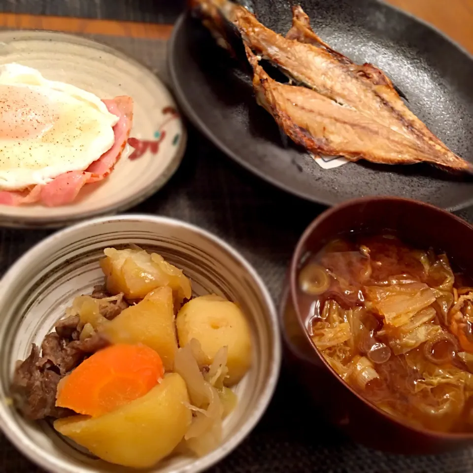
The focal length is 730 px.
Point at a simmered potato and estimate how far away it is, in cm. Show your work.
Position in the image: (136, 426)
Endpoints: (79, 444), (190, 410)
Size in pixels = √((190 − 79)² + (444 − 410)²) = 116 px
Physical size ≈ 4.7 cm
Depth = focal length × physical size ÷ size in pixels = 730 × 4.7 ÷ 116 = 29.6 cm
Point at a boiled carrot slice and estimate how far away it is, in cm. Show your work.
Position in the image: (110, 379)
Endpoints: (55, 403), (160, 357)
Size in pixels = √((160 − 55)² + (403 − 357)²) = 115 px
Physical size ≈ 4.8 cm
Depth = focal length × physical size ÷ size in pixels = 730 × 4.8 ÷ 115 = 30.5 cm
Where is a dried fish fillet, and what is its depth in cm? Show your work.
Position in the image: (332, 124)
Endpoints: (253, 87), (441, 164)
Size in pixels = √((441 − 253)² + (164 − 87)²) = 203 px
Physical size ≈ 13.8 cm
Depth = focal length × physical size ÷ size in pixels = 730 × 13.8 ÷ 203 = 49.6 cm
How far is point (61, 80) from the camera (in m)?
0.482
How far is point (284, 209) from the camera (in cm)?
45.7
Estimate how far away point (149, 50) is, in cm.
52.9
